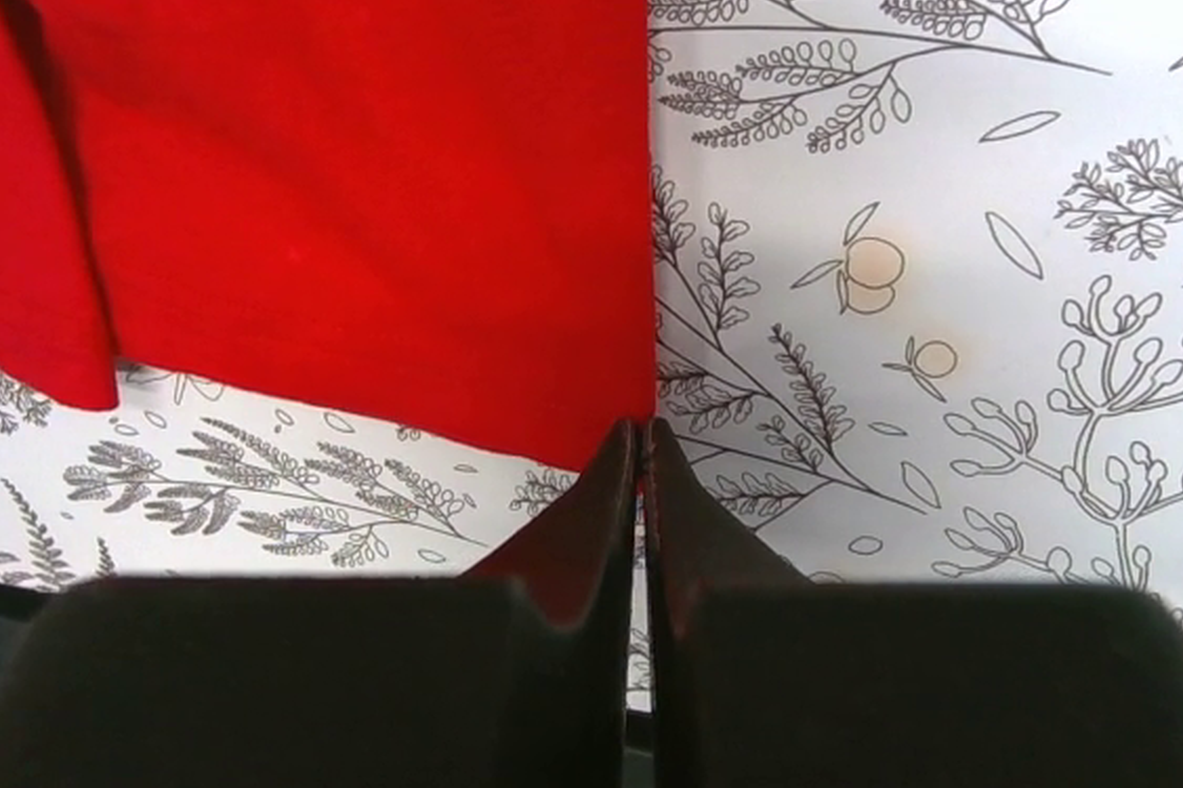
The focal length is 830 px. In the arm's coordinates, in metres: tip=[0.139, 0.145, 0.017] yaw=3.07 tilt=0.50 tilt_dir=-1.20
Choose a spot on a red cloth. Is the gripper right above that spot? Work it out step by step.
Red cloth: pixel (314, 72)
Spot straight below the gripper: (651, 415)
Gap right in the picture: about -0.056 m
Gap up in the picture: about 0.061 m
Picture right, in the arm's axes = (cos(yaw), sin(yaw)) = (cos(3.07), sin(3.07)) = (-0.997, 0.072)
Picture up, in the arm's axes = (-sin(yaw), cos(yaw)) = (-0.072, -0.997)
Move = gap right * picture right + gap up * picture up = -0.056 * (-0.997, 0.072) + 0.061 * (-0.072, -0.997) = (0.051, -0.065) m
New position = tip + move = (0.139, 0.145) + (0.051, -0.065) = (0.190, 0.080) m
Distance to move = sqrt(0.051^2 + (-0.065)^2) = 0.083 m
Lined up (within 0.02 m)? 0.083 >= 0.02, so no
